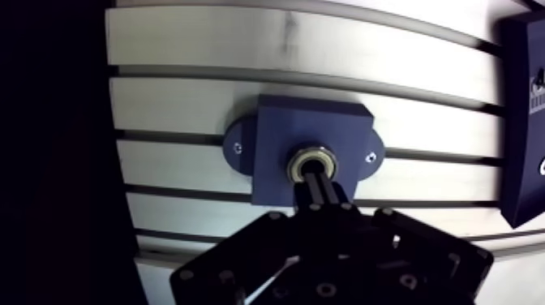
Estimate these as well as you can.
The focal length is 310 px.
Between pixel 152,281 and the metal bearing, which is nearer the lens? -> The closer one is the metal bearing.
